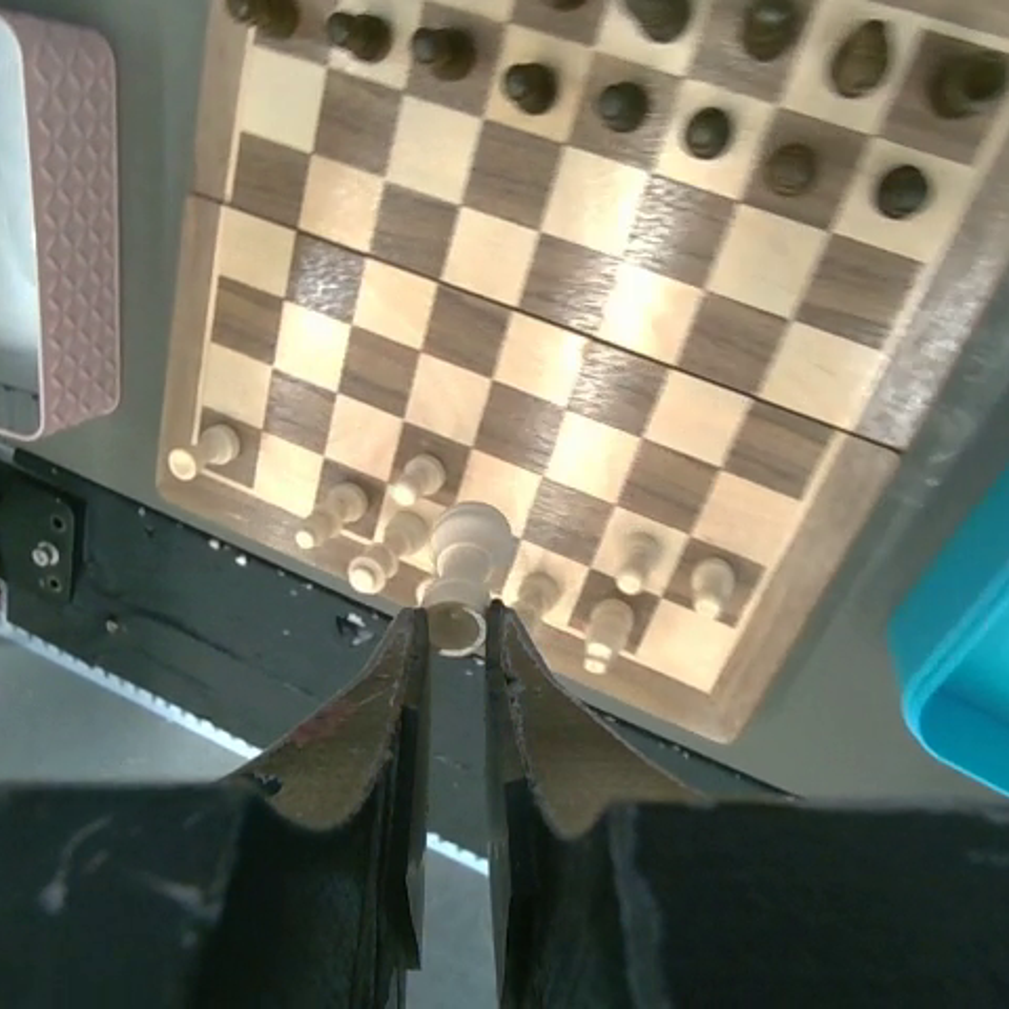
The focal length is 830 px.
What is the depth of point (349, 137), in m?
0.299
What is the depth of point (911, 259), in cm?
26.0
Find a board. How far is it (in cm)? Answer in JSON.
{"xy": [631, 341], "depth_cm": 29.6}
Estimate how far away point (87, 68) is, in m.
0.329
